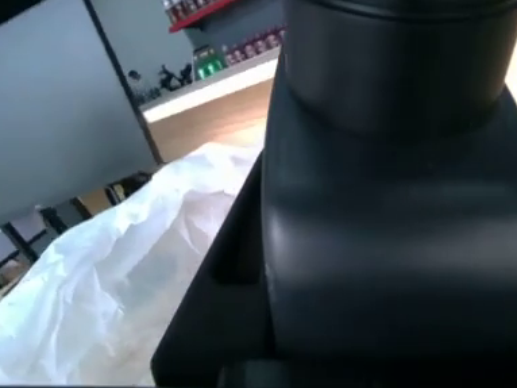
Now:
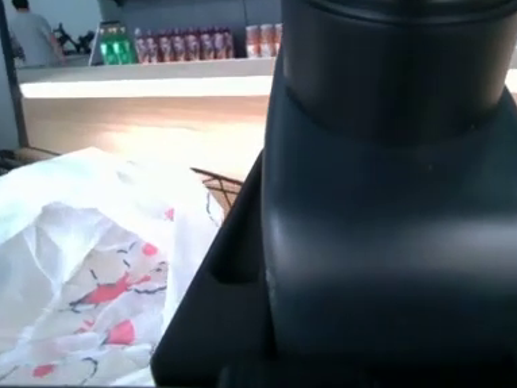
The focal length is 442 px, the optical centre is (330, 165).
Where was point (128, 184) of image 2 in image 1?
[243, 165]
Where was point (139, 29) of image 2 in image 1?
[225, 45]
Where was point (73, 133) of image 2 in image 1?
[194, 145]
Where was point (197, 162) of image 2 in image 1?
hidden
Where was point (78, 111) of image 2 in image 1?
[193, 125]
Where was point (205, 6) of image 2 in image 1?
[275, 3]
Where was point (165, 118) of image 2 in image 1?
[262, 108]
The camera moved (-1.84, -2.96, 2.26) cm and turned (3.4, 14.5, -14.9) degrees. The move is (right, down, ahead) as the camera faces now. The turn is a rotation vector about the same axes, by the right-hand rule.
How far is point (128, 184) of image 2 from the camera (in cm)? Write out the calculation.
Same point in image 1: (243, 165)
Lens distortion: small
With the camera's turn undone = (243, 165) rotated by (-3.4, -14.5, 14.9) degrees = (119, 152)
Disparity in y = 152 - 184 = -32 px
Pixels from centre = 152 - 165 = -13 px
Depth = (focal length × move down - pixels from centre × move ahead) / disparity = (442 × (-2.96) - (-13) × 2.26) / (-32) = (-1308.32 - (-29.38)) / (-32) = -1278.94 / (-32) = 40.0 cm
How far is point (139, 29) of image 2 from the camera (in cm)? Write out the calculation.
Same point in image 1: (225, 45)
Lens distortion: small
With the camera's turn undone = (225, 45) rotated by (-3.4, -14.5, 14.9) degrees = (136, 24)
Disparity in y = 24 - 29 = -5 px, too small to triangulate
Estimated depth ≈ 229.2 cm
